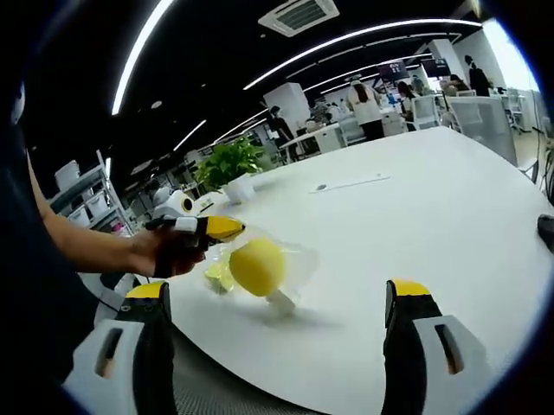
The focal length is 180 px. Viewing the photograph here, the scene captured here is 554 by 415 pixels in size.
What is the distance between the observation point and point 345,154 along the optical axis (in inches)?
36.82

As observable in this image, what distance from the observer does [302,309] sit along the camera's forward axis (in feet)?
0.776

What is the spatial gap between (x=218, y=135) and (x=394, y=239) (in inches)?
240.26

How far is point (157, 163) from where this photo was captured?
5050 mm

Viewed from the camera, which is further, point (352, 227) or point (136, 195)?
point (136, 195)

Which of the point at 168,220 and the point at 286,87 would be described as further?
the point at 286,87

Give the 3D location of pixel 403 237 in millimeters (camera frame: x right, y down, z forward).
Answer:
(220, 58, 262)

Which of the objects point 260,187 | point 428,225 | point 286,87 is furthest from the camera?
point 286,87

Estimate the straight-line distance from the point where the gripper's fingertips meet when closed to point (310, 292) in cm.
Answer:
16.5

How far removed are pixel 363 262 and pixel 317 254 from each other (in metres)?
0.099

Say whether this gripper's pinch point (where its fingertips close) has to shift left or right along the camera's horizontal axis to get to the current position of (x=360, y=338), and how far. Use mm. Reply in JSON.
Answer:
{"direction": "right", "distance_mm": 86}

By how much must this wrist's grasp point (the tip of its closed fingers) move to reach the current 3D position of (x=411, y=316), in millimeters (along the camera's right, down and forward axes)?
(50, -4, -73)

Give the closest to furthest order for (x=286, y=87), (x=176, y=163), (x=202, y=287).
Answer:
(x=202, y=287), (x=286, y=87), (x=176, y=163)

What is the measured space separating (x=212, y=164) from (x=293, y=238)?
23.21 inches

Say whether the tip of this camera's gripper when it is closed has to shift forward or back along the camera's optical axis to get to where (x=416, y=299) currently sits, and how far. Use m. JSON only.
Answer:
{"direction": "back", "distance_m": 0.064}

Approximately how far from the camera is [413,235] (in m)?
0.252

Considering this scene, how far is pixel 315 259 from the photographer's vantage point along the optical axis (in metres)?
0.329

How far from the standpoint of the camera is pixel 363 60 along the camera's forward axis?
12.337 ft

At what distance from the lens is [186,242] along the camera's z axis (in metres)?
0.247

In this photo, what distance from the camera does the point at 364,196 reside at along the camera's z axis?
45.2 cm

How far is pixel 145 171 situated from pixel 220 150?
227.75 inches

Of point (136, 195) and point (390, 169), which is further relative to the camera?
point (136, 195)

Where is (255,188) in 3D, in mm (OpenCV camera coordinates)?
(-136, -92, 1094)

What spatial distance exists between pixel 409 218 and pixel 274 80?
540.1 centimetres

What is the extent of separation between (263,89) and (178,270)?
18.460 ft

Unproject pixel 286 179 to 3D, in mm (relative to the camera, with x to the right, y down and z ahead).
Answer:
(46, -133, 977)

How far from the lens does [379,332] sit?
15.0 centimetres
